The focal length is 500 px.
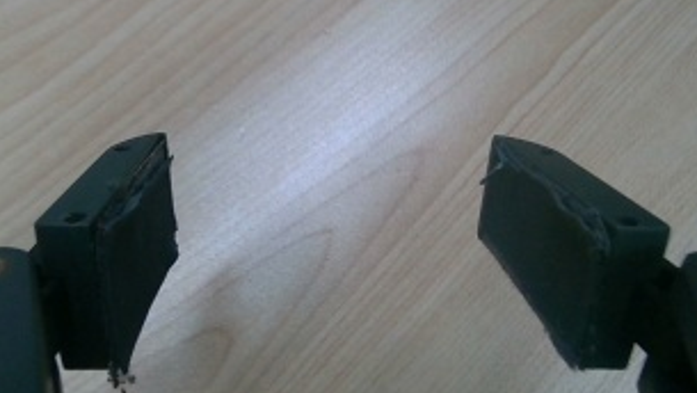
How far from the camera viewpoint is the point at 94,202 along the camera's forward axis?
74 millimetres

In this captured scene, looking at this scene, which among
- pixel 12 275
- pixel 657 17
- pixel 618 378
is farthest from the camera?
pixel 657 17

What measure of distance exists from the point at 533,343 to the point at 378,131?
7.7 cm

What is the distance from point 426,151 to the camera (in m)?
0.162

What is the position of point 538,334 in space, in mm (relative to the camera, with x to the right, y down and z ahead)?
(53, 39, 146)

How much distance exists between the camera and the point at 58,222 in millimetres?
68

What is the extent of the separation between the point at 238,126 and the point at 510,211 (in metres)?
0.090

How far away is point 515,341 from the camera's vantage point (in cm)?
14.5

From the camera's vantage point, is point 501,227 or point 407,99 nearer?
point 501,227

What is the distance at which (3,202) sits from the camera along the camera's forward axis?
5.39 inches

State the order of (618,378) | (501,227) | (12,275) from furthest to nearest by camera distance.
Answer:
(618,378) → (501,227) → (12,275)

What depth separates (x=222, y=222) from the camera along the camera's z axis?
0.144m

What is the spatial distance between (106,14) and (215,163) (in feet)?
0.232

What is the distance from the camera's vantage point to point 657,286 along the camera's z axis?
0.077 meters

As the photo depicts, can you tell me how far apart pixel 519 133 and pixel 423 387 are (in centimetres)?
8.6

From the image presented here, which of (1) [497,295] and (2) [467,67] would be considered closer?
(1) [497,295]

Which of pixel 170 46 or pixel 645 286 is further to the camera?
pixel 170 46

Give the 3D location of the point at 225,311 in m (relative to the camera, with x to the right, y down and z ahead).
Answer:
(-0.034, 0.032, 0.136)

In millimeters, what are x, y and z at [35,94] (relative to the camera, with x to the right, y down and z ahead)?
(-102, -33, 150)

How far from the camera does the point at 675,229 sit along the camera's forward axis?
0.163 metres

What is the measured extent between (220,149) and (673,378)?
122 millimetres

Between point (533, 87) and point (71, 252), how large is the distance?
0.155 m

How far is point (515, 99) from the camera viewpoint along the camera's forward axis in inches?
6.81
